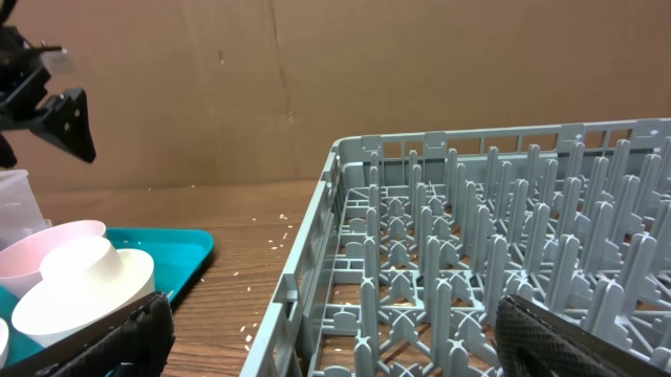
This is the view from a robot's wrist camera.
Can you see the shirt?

No

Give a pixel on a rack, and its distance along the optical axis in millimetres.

column 473, row 251, 343 mm

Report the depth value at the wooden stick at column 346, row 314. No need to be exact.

I can't find the wooden stick in this picture.

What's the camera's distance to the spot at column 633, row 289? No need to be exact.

In camera coordinates, the spot at column 633, row 289 has a depth of 272 mm.

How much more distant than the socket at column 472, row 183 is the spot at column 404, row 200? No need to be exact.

I can't find the socket in this picture.

